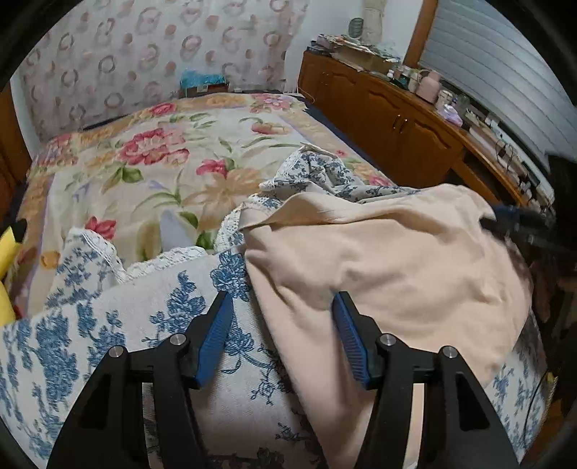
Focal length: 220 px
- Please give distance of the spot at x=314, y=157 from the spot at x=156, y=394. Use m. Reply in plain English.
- My estimate is 0.672m.
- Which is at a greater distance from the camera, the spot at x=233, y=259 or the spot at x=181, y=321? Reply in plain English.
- That would be the spot at x=233, y=259.
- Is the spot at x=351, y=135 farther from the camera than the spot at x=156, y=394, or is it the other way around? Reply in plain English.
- Looks like the spot at x=351, y=135.
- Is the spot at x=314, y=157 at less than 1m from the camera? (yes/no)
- Yes.
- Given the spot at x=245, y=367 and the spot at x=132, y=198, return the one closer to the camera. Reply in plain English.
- The spot at x=245, y=367 is nearer.
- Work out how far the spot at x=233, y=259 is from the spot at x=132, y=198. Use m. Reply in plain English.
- Somewhere around 0.498m.
